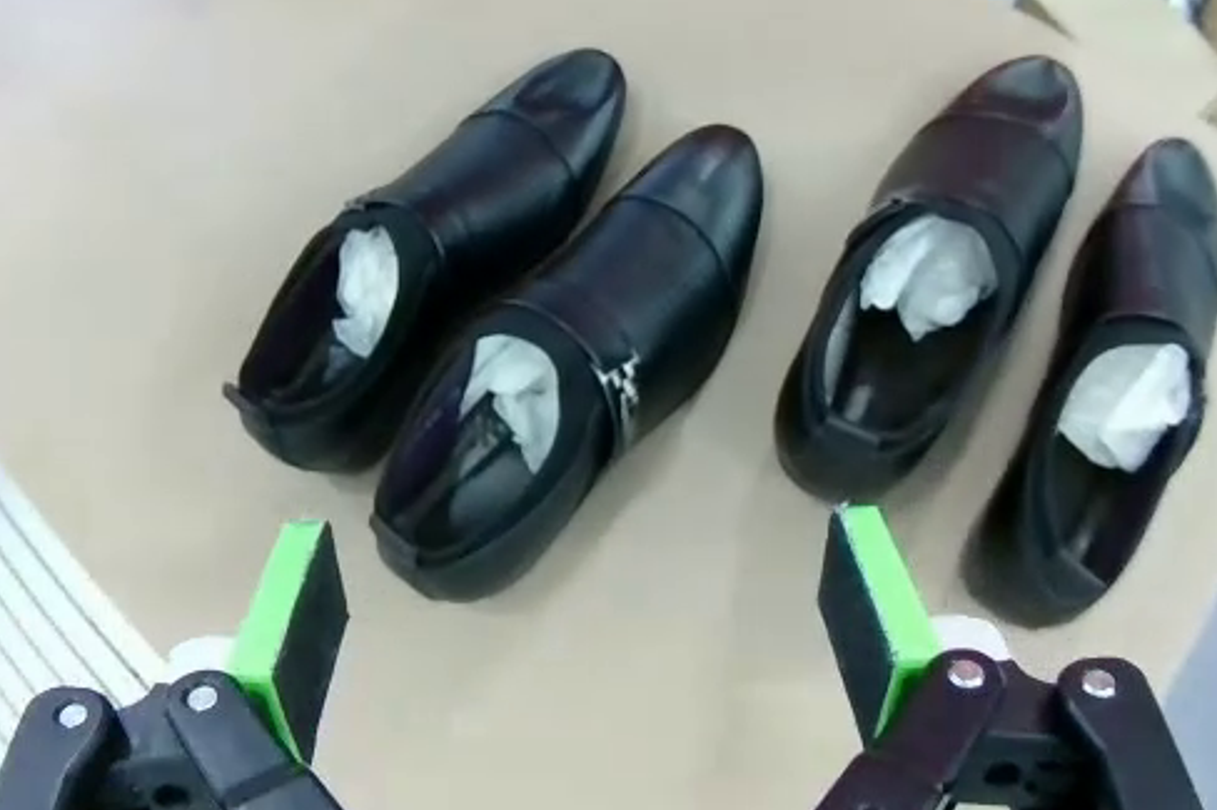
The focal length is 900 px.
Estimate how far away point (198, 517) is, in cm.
46.9
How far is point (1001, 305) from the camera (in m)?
0.364
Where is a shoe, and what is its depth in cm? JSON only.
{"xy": [572, 370], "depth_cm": 36.6}
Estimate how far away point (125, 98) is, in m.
0.588
